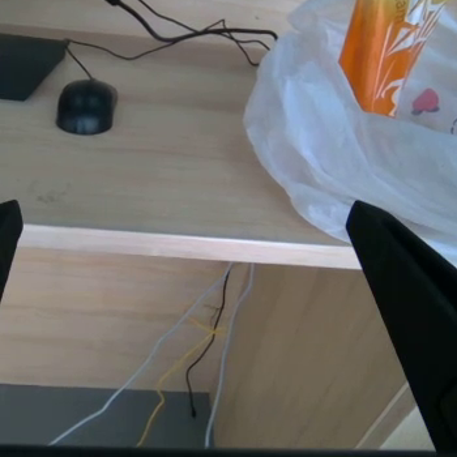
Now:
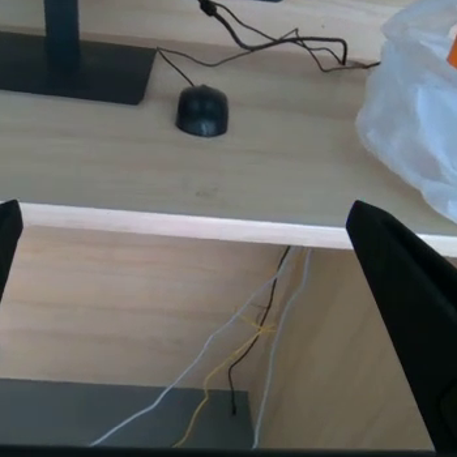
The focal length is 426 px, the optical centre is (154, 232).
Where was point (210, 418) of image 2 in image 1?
[167, 420]
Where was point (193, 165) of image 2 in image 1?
[56, 165]
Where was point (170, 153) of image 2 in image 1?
[35, 153]
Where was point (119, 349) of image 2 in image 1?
[73, 350]
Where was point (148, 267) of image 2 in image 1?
[93, 267]
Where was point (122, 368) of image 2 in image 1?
[77, 370]
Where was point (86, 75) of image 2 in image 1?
out of view
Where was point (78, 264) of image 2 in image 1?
[22, 264]
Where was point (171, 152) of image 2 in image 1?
[38, 151]
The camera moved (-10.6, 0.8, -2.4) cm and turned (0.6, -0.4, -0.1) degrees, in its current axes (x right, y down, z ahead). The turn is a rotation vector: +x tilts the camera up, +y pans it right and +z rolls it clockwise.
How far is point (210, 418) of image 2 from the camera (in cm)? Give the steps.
Same point in image 1: (167, 420)
Lens distortion: small
Without the rotation = (167, 420) rotated by (-0.6, 0.4, 0.1) degrees = (170, 425)
Shift in x = 170 - 210 = -40 px
Pixels from centre = 170 - 154 = 16 px
Depth = (focal length * move right - pixels from centre * move ahead) / shift = (426 * (-10.6) - 16 * (-2.4)) / (-40) = (-4515.6 - (-38.4)) / (-40) = -4477.2 / (-40) = 111.9 cm
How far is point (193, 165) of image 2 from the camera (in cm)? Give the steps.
Same point in image 1: (56, 165)
Lens distortion: small
Without the rotation = (56, 165) rotated by (-0.6, 0.4, 0.1) degrees = (59, 169)
Shift in x = 59 - 193 = -134 px
Pixels from centre = 59 - 154 = -95 px
Depth = (focal length * move right - pixels from centre * move ahead) / shift = (426 * (-10.6) - (-95) * (-2.4)) / (-134) = (-4515.6 - 228) / (-134) = -4743.6 / (-134) = 35.4 cm
